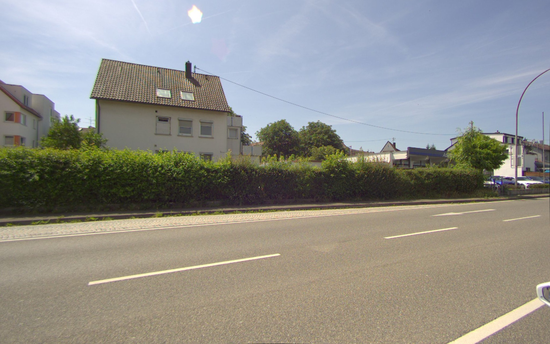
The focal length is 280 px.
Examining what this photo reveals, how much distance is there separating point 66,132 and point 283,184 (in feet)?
50.6

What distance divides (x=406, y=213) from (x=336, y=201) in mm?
4061

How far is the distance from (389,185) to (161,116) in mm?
20109

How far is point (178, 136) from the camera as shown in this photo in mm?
25061

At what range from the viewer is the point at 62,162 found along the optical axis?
35.2ft

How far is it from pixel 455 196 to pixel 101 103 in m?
26.6

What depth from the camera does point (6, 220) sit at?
340 inches

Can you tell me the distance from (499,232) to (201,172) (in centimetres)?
1072

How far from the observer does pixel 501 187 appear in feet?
71.6

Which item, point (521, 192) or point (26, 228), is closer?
point (26, 228)

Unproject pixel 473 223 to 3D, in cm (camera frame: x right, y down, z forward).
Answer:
(611, 146, 876)

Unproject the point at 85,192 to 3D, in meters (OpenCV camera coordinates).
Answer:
(-7.50, 0.68, 11.04)

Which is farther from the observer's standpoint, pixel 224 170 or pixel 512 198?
pixel 512 198

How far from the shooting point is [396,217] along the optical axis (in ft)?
32.2

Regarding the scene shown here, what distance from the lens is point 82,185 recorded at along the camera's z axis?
10.8 m

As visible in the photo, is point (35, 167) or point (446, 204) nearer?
point (35, 167)

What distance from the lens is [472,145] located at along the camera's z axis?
21.3m

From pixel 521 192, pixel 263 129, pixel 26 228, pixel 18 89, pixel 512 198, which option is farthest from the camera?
pixel 263 129

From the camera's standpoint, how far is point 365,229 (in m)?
7.68

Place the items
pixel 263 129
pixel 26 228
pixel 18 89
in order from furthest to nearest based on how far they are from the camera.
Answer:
pixel 263 129
pixel 18 89
pixel 26 228

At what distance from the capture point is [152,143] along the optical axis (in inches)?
952

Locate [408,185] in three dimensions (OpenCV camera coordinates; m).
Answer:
(8.05, 0.67, 17.33)

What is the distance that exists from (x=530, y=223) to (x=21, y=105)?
48.0 metres
